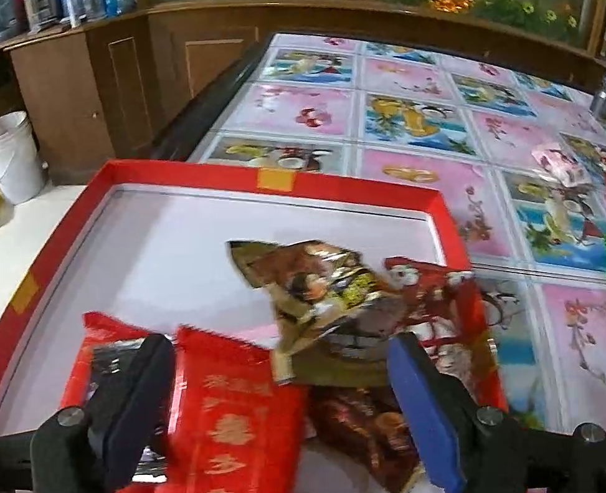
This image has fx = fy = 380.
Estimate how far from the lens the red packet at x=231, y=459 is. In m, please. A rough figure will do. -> around 0.13m
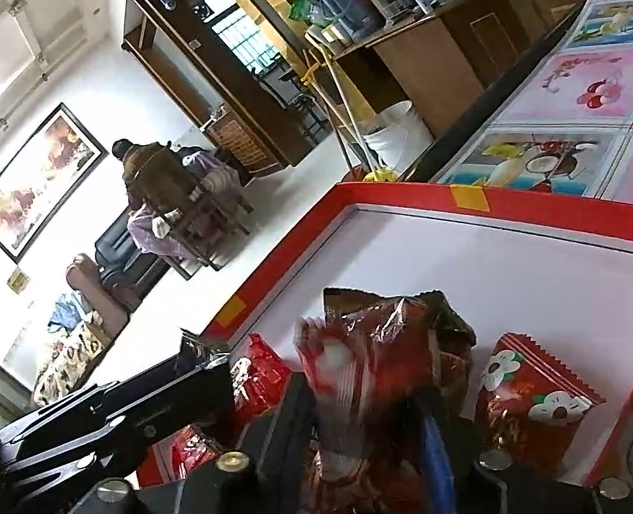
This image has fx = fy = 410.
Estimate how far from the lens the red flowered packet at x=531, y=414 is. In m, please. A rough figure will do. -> around 0.10m
